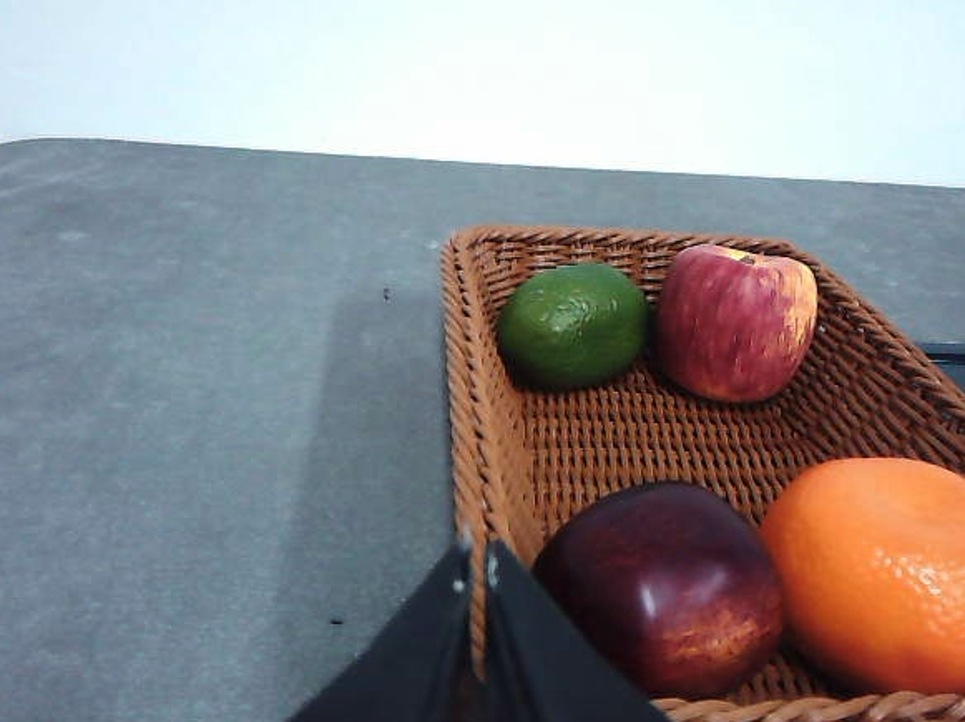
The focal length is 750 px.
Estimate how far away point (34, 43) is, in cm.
63.4
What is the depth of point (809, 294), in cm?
33.8
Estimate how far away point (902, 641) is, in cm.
20.1
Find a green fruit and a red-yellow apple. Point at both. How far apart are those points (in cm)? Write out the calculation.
Green fruit: pixel (572, 326), depth ≈ 33.4 cm
Red-yellow apple: pixel (738, 311), depth ≈ 32.8 cm
Gap in the image plane ≈ 7.2 cm
Depth gap = 33.4 - 32.8 = 0.6 cm
Straight-line distance = √(gap in the image plane² + depth gap²) = √(7.2² + 0.6²) = 7.2 cm
